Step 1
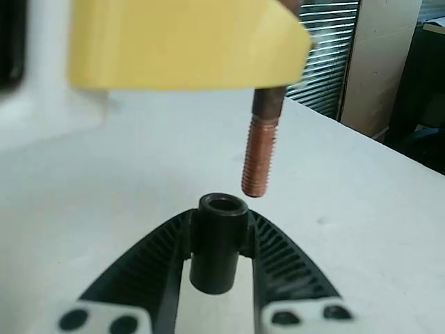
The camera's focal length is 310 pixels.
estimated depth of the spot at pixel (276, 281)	3.5 inches
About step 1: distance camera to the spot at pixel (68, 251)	10.8 inches
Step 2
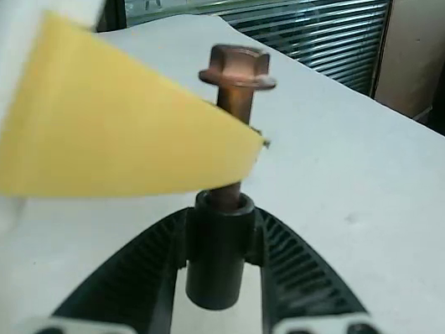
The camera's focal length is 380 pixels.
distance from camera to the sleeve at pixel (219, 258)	4.9 inches
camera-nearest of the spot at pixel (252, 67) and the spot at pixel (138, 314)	the spot at pixel (138, 314)
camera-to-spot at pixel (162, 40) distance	24.9 inches
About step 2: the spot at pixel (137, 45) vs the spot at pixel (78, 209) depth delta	11.6 inches
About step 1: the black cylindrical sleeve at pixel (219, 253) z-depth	4.9 inches
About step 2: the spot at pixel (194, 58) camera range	23.4 inches
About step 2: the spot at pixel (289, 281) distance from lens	3.7 inches
